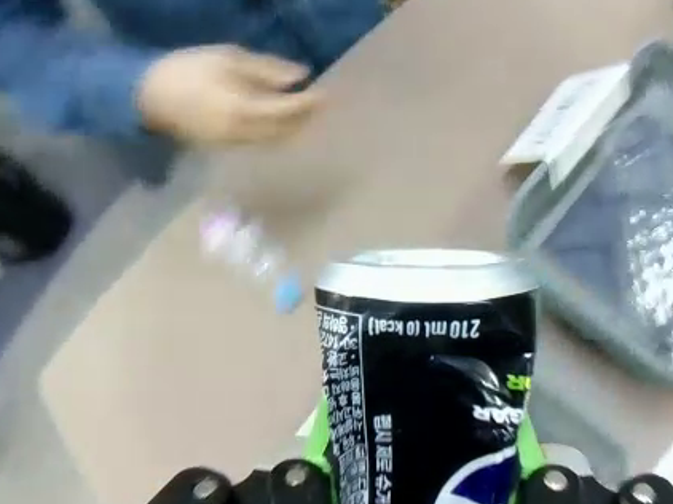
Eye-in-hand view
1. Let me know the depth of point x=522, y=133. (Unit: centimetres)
57.6 centimetres
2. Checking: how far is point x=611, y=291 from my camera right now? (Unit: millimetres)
517 millimetres
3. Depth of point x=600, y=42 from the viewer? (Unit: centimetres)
63.5 centimetres
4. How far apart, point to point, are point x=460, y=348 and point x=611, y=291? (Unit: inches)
18.8 inches
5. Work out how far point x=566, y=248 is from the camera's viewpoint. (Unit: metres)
0.551 metres
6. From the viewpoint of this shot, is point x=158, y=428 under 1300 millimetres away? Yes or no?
yes
